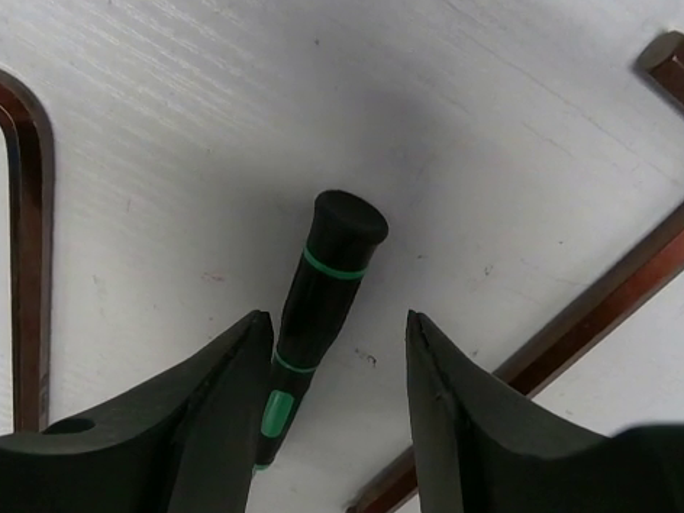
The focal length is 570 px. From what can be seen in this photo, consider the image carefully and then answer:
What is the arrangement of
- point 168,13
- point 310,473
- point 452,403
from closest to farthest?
point 452,403, point 168,13, point 310,473

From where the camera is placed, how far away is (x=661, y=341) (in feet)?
0.532

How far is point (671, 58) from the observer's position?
117mm

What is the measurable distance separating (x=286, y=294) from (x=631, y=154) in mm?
95

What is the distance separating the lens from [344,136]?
133mm

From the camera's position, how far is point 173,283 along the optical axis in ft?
0.515

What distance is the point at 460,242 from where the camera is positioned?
147 mm

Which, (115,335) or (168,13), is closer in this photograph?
(168,13)

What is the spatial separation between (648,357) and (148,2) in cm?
16.2

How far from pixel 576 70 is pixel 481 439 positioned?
0.091 metres

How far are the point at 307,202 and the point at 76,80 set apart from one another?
0.059m

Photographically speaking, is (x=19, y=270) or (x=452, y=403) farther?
(x=19, y=270)

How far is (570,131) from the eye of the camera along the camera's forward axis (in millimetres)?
131

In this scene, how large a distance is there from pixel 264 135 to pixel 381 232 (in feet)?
0.117

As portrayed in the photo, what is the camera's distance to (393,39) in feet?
0.399

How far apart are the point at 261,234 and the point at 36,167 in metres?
0.055

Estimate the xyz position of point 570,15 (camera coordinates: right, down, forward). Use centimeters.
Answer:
(4.8, -5.1, 11.8)

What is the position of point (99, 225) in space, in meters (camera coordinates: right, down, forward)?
(-0.063, -0.008, 0.148)

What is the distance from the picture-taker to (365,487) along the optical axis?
7.84 inches

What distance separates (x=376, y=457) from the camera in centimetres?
19.1

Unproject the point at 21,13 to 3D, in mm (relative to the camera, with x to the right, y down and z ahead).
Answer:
(-68, -51, 122)

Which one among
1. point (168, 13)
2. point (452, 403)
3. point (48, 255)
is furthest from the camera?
point (48, 255)

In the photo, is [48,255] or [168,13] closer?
[168,13]
